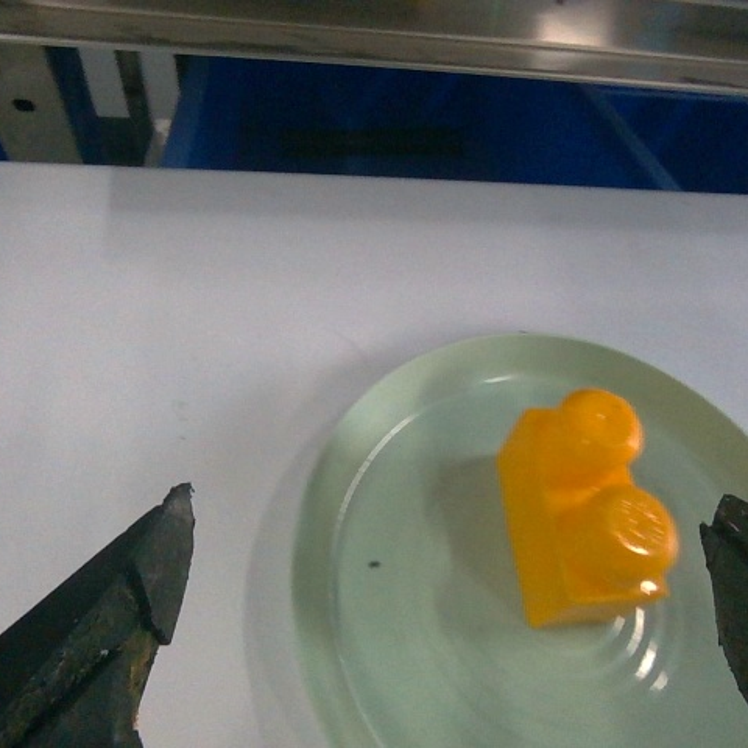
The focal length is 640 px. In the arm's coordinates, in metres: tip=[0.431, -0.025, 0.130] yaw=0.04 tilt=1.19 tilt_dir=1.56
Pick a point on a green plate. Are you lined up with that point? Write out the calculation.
Green plate: at (423, 655)
Going straight down, the gripper lands at: (383, 684)
Gap right in the image ~ 0.012 m
Gap up in the image ~ 0.009 m
Image right, in the arm's axes = (cos(yaw), sin(yaw)) = (cos(0.04), sin(0.04)) = (0.999, 0.040)
Image up, in the arm's axes = (-sin(yaw), cos(yaw)) = (-0.040, 0.999)
Move = gap right * image right + gap up * image up = 0.012 * (0.999, 0.040) + 0.009 * (-0.040, 0.999) = (0.012, 0.009) m
Goal = tip + move = (0.431, -0.025) + (0.012, 0.009) = (0.443, -0.016) m
Length of the move = sqrt(0.012**2 + 0.009**2) = 0.015 m
Lined up (within 0.02 m)? 0.015 < 0.02, so yes
